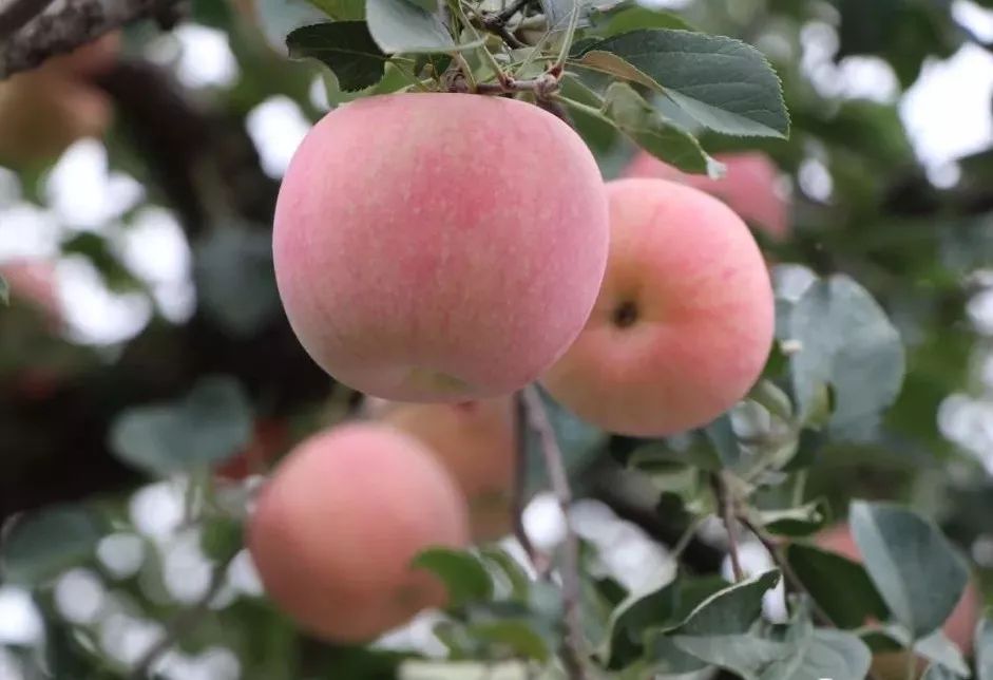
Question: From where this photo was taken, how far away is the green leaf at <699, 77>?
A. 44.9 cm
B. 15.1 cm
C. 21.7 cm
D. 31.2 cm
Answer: A

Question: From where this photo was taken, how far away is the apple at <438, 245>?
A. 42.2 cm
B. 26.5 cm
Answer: A

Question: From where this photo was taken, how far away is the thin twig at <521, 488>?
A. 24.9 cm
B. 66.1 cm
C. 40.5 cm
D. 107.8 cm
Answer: B

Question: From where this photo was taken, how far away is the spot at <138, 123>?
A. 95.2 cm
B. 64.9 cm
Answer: A

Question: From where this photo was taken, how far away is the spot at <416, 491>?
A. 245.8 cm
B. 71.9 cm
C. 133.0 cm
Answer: B

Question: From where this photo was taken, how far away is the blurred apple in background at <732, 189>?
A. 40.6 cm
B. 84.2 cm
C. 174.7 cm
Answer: B

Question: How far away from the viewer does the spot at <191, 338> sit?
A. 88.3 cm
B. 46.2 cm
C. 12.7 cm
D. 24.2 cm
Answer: A

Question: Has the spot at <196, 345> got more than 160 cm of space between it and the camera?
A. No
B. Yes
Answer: A

